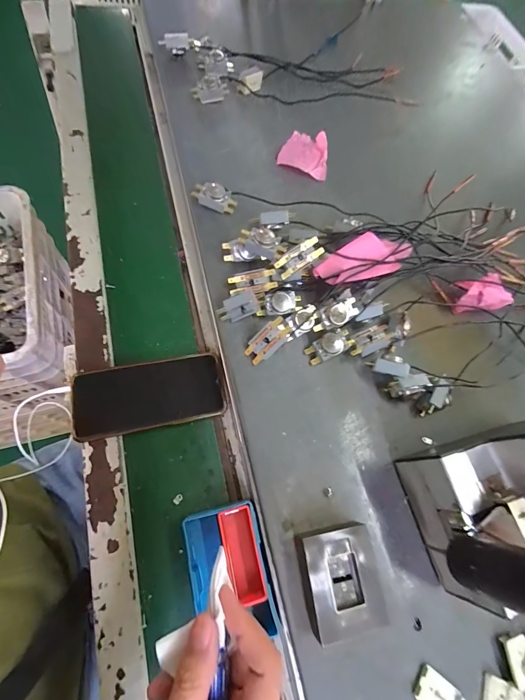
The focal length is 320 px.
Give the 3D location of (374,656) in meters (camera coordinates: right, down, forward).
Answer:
(0.100, 0.276, 0.286)

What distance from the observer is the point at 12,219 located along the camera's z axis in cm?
62.1

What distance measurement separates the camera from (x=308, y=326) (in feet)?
1.249

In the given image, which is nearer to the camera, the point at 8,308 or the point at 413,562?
the point at 413,562

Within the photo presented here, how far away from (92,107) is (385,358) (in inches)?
34.19

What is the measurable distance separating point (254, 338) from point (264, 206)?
7.41 inches

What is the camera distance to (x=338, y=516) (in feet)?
1.076

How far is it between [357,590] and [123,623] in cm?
21.7

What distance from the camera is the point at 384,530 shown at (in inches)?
12.95

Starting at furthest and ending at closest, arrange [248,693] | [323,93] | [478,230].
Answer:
[323,93], [478,230], [248,693]

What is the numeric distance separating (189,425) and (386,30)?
1.083m

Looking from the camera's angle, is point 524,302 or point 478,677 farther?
point 524,302

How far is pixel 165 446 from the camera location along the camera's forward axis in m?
0.355

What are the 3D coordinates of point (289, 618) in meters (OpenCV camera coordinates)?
(0.025, 0.246, 0.291)

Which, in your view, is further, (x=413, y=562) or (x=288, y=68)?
(x=288, y=68)

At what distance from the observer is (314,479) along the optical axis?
338 millimetres

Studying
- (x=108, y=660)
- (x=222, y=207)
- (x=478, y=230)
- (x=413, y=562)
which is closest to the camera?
(x=108, y=660)

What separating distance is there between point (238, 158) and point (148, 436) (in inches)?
16.87

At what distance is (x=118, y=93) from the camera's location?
956mm

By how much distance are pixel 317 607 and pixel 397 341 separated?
29.2 cm

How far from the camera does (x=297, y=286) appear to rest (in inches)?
15.62

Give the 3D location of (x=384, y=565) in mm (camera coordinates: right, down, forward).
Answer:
(122, 215, 317)

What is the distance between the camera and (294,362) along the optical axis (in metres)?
0.384
